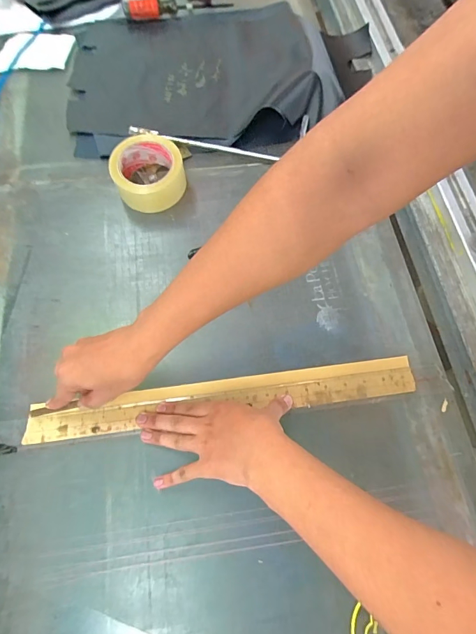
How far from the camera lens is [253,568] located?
15.77 inches

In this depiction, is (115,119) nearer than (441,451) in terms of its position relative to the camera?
No

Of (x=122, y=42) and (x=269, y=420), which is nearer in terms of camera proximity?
(x=269, y=420)

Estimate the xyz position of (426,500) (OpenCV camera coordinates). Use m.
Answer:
(0.215, 0.209, 0.430)

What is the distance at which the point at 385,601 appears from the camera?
22.0cm

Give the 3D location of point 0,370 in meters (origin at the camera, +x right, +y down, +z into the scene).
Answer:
(-0.297, 0.067, 0.470)

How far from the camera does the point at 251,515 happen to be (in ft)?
1.378

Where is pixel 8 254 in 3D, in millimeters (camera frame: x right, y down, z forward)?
(-325, -89, 535)

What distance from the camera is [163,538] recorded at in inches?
16.13

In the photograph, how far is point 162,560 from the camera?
401mm

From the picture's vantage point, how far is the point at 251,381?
18.93 inches

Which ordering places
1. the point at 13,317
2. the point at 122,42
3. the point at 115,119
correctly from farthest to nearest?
1. the point at 122,42
2. the point at 115,119
3. the point at 13,317

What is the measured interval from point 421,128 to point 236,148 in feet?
1.460

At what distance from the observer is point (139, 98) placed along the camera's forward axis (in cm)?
66.0

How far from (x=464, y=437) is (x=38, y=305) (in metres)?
0.571

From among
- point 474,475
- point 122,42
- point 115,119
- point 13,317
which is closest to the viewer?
point 474,475

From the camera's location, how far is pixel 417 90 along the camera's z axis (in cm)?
20.1

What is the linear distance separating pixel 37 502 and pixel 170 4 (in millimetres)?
876

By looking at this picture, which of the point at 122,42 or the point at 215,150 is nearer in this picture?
the point at 215,150

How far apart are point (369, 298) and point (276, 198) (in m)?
0.317

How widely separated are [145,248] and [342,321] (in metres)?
0.301

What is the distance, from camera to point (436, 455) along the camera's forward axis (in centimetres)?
45.5

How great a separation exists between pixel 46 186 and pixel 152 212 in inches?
6.71
